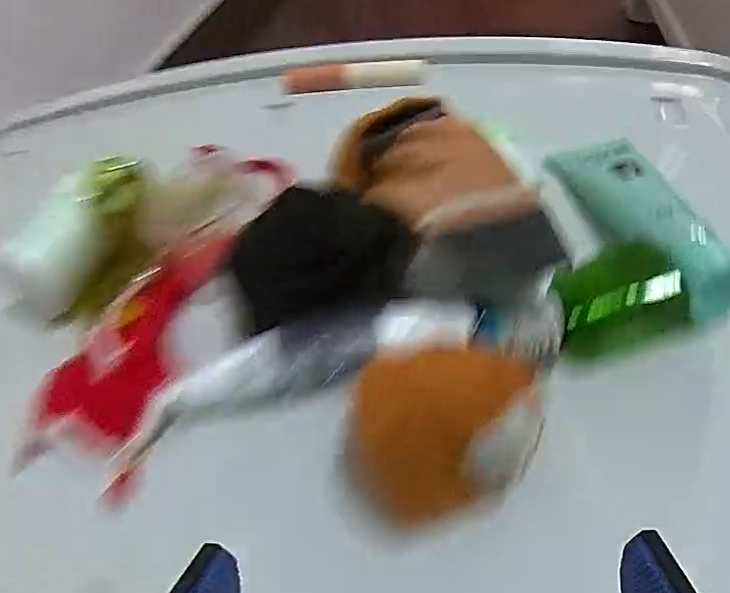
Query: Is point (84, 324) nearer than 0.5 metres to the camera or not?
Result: yes
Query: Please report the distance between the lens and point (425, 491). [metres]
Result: 0.164 metres
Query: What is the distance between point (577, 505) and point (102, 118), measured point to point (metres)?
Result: 0.401 metres
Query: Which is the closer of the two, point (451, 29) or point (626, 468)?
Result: point (626, 468)
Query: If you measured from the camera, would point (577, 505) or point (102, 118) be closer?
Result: point (577, 505)
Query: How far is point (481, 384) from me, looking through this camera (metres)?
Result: 0.158 metres
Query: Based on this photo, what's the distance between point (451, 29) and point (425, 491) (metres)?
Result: 1.302 metres
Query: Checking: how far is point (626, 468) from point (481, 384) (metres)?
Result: 0.063 metres
